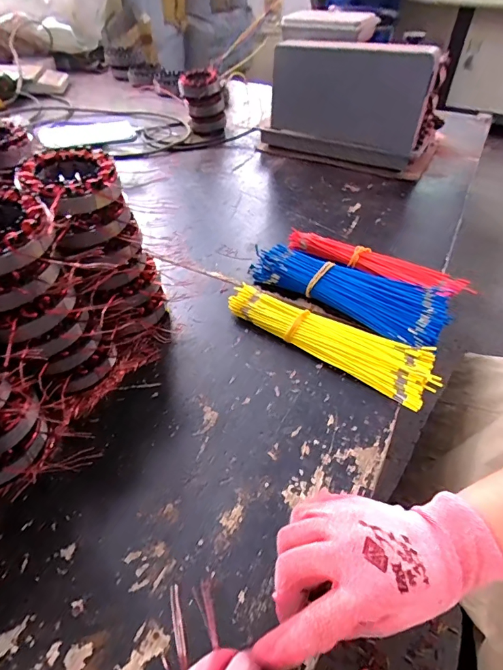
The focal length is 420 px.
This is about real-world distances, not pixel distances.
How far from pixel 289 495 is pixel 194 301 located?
0.909ft

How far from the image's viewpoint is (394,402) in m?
0.42

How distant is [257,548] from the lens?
32.3cm

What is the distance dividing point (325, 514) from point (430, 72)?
2.575ft

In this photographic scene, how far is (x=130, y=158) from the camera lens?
0.85 m

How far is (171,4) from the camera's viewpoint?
6.013ft

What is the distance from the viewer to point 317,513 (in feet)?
0.86

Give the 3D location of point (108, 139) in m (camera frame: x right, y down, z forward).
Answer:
(-0.276, -0.376, 0.791)

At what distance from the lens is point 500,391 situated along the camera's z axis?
503mm

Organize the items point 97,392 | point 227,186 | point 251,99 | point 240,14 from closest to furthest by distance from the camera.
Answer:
point 97,392
point 227,186
point 251,99
point 240,14

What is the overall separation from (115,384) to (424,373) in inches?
12.70

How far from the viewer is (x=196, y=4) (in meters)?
1.98

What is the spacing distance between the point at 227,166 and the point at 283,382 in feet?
1.93

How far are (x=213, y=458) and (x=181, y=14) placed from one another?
2259mm

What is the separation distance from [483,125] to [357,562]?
1.12m

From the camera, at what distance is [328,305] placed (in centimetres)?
51.8

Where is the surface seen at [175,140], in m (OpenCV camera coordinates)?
(-0.173, -0.441, 0.934)

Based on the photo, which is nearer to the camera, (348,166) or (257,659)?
(257,659)

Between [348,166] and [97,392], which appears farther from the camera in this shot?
[348,166]

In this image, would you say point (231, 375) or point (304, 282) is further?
point (304, 282)

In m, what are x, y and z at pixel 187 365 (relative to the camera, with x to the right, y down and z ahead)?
(-0.071, 0.034, 0.464)

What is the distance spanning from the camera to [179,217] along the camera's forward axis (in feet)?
2.22

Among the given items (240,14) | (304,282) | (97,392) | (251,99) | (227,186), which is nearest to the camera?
(97,392)
